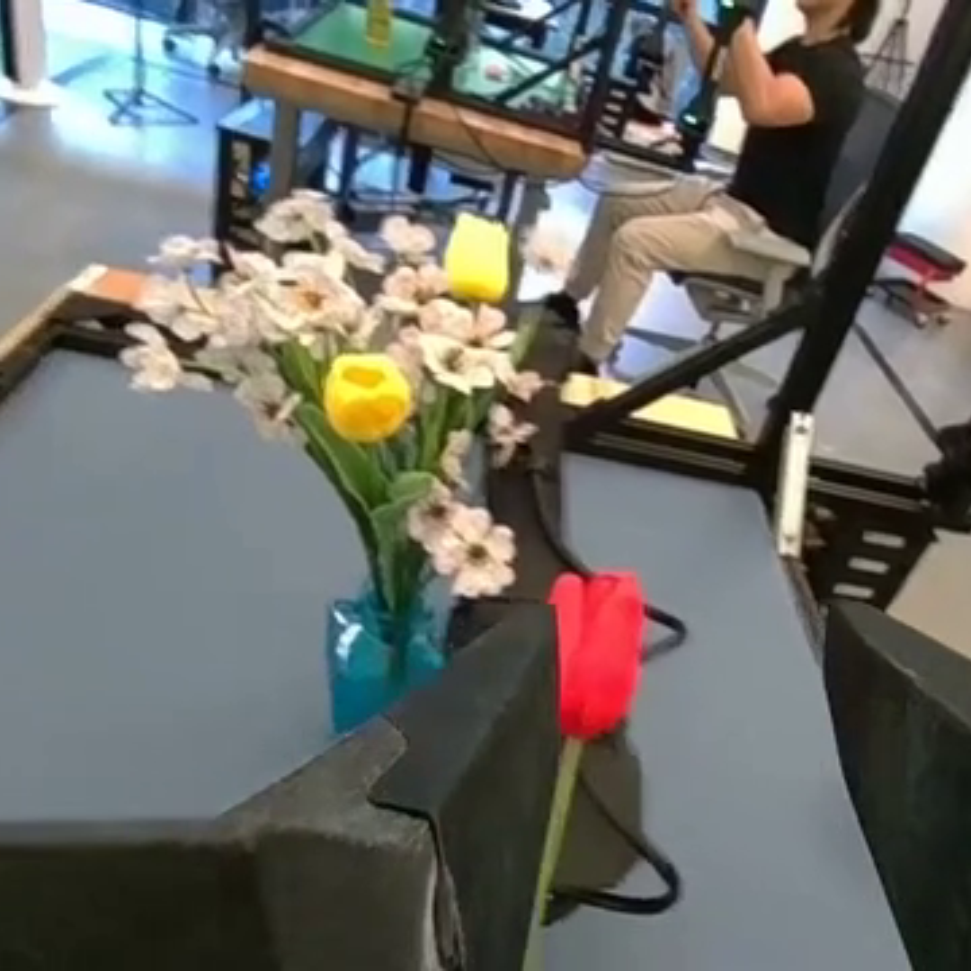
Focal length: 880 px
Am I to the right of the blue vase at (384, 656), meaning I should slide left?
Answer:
Yes.
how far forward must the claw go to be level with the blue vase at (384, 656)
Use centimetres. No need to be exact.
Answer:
35
